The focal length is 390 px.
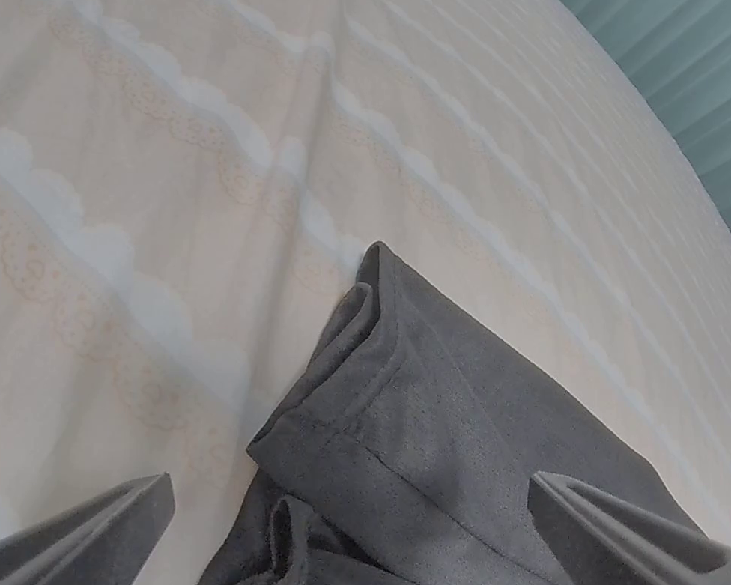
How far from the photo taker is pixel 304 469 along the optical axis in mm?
113

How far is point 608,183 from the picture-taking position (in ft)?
1.231

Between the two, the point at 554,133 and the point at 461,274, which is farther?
the point at 554,133

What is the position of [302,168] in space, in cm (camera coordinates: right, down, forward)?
(-2.6, -5.2, 15.8)

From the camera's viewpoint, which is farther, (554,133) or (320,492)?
(554,133)

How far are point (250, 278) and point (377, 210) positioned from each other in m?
0.073

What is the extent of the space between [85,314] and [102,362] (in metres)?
0.015

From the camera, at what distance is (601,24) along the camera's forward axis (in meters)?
1.094

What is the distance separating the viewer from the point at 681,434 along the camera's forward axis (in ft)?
0.926

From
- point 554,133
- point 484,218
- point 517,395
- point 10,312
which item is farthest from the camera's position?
point 554,133

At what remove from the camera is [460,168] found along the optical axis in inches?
8.87

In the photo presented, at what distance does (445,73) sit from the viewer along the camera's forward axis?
0.266 meters

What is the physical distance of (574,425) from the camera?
0.174 meters

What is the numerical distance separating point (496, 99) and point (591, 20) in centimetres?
134.2

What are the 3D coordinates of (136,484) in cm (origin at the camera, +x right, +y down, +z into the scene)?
(-5.3, 4.5, 7.6)

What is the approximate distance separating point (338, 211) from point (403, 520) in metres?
0.123

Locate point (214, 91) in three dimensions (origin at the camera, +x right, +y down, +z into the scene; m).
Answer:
(-0.065, -0.088, 0.151)

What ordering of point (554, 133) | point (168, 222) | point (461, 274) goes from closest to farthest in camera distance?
point (168, 222) → point (461, 274) → point (554, 133)

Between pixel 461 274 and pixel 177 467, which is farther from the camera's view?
pixel 461 274

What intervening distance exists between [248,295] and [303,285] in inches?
0.87

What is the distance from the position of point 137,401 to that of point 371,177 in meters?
0.139

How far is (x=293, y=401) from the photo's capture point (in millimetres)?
123

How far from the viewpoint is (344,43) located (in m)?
0.215
